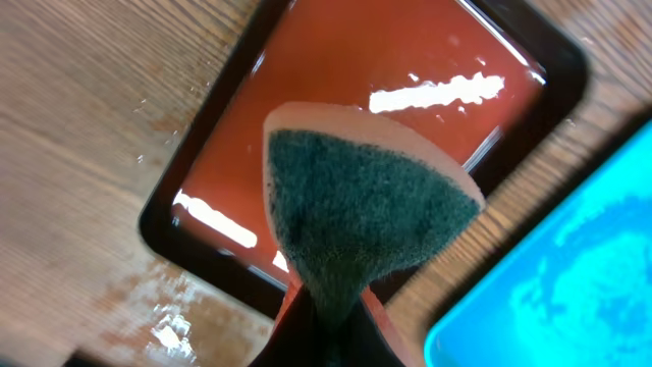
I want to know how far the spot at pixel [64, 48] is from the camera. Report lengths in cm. 23.4 cm.
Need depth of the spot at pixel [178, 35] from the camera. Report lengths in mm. 229 mm.
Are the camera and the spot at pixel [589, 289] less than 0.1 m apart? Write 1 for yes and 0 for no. 0
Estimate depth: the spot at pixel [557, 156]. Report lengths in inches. 9.7 in.
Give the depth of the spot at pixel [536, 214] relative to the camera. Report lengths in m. 0.265 m.
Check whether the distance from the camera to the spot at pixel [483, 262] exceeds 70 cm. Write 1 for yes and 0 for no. 0
